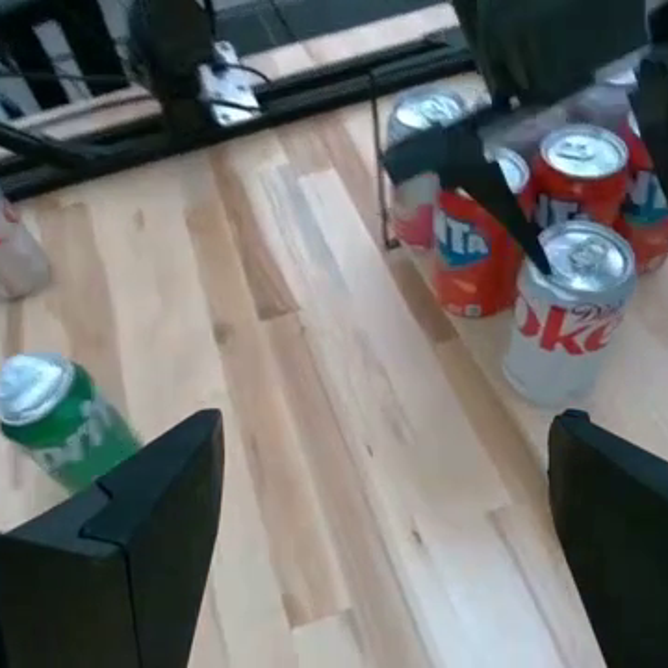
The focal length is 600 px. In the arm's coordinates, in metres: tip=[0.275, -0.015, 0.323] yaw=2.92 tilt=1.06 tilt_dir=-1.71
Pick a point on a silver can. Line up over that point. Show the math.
Silver can: at (572, 310)
Spot straight below the gripper: below the image
Error right in the image: about 0.102 m
Error up in the image: about 0.180 m
Image right, in the arm's axes = (cos(yaw), sin(yaw)) = (cos(2.92), sin(2.92)) = (-0.976, 0.220)
Image up, in the arm's axes = (-sin(yaw), cos(yaw)) = (-0.220, -0.976)
Move = error right * image right + error up * image up = 0.102 * (-0.976, 0.220) + 0.180 * (-0.220, -0.976) = (-0.139, -0.153) m
Target = tip + move = (0.275, -0.015) + (-0.139, -0.153) = (0.136, -0.168) m
Length of the move = sqrt((-0.139)^2 + (-0.153)^2) = 0.207 m
Lined up already (within 0.02 m)? 0.207 >= 0.02, so no
